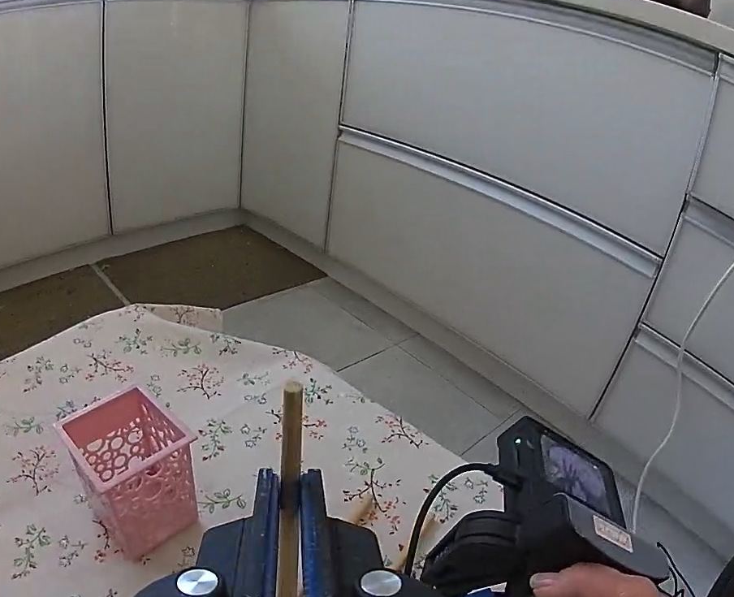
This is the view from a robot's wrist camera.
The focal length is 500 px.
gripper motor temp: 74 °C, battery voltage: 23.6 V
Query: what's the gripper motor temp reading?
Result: 74 °C
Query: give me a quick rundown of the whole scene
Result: A gripper is working over a cloth printed with small red and green plants, with a pink basket standing on the left. Pale cabinets and drawers line the back above a tiled floor with brown mats. A small camera-like device with a screen and part of a hand are at the lower right.
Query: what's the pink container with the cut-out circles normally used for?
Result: Holding small items like pens or utensils
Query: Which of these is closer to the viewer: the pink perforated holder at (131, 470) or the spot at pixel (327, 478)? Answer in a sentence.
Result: Between the pink perforated holder at (131, 470) and the spot at pixel (327, 478), the one that comes first in depth is the pink perforated holder at (131, 470).
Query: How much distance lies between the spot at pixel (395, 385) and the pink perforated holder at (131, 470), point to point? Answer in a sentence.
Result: As the crow flies, the spot at pixel (395, 385) to the pink perforated holder at (131, 470) is 736 mm.
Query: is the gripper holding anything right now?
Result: Yes, a thin wooden stick is held upright between its blue jaws.
